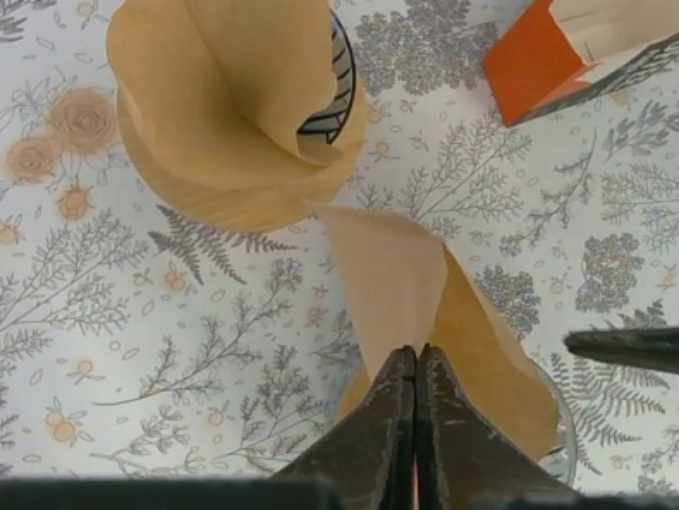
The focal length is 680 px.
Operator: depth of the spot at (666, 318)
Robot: Roughly 50.5cm
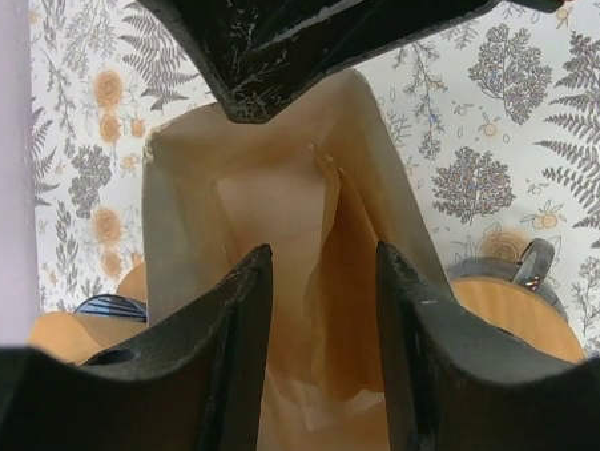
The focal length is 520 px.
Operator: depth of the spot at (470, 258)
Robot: Roughly 41.0cm
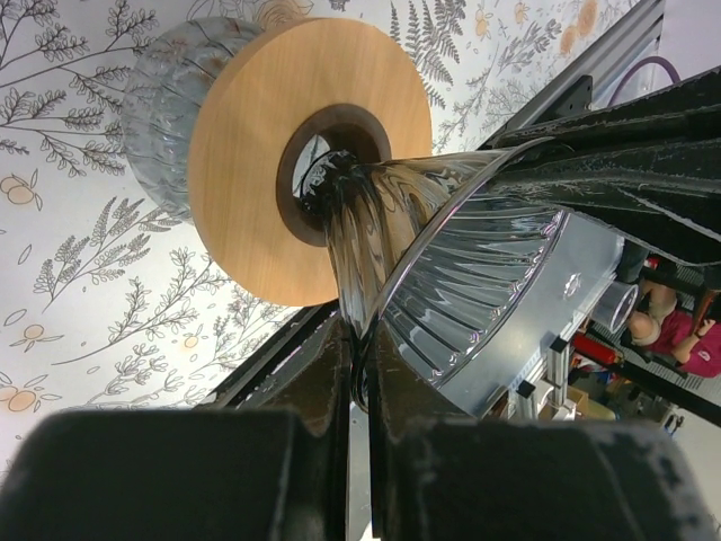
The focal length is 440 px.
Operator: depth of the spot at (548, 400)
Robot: Roughly 92.5cm
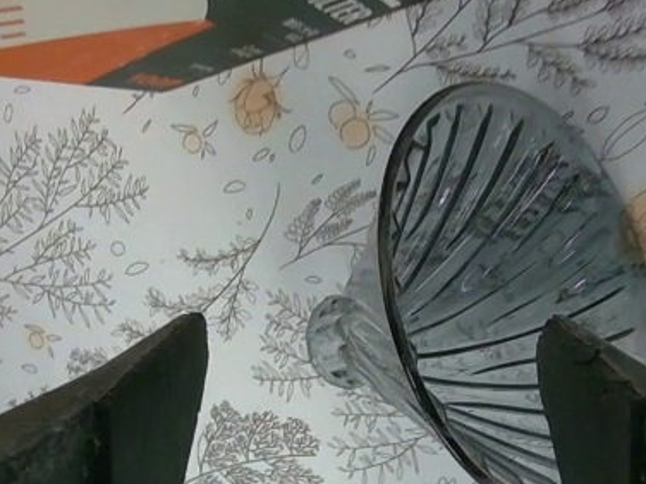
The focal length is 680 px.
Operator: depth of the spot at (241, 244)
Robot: Roughly 25.4cm
